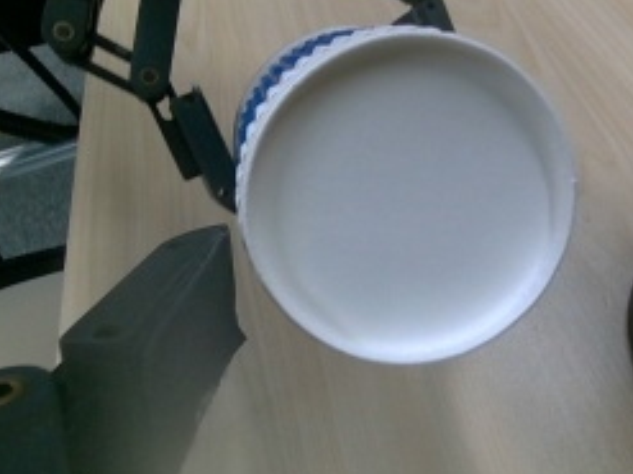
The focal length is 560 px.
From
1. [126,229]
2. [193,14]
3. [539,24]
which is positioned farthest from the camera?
[193,14]

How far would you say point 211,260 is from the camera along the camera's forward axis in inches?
3.45

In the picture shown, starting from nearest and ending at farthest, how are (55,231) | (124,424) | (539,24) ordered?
(124,424)
(539,24)
(55,231)

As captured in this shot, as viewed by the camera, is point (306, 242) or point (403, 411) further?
point (403, 411)

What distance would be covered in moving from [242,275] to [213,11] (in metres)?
0.23

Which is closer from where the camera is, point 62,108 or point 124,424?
point 124,424

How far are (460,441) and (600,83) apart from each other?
19.9cm

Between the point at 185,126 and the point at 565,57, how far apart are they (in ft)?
0.74

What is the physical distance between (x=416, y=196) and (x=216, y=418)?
151mm

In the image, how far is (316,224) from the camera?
0.09 meters

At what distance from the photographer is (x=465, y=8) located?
335 mm

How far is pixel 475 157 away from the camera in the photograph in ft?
0.30

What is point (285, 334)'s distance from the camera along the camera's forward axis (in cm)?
22.8

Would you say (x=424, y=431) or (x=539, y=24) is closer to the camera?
(x=424, y=431)

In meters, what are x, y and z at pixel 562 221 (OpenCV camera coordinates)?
(0.043, -0.003, 0.092)

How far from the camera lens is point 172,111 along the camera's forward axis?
0.16m

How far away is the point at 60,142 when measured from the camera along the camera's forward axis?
4.588 feet

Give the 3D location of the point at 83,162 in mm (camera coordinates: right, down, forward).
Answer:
(-127, -41, 324)

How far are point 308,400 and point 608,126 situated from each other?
0.19 m

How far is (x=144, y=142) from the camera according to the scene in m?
0.32

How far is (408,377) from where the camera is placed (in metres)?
0.20

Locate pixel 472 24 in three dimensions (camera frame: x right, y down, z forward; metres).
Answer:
(0.094, -0.129, 0.324)

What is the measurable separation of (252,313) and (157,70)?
0.11m
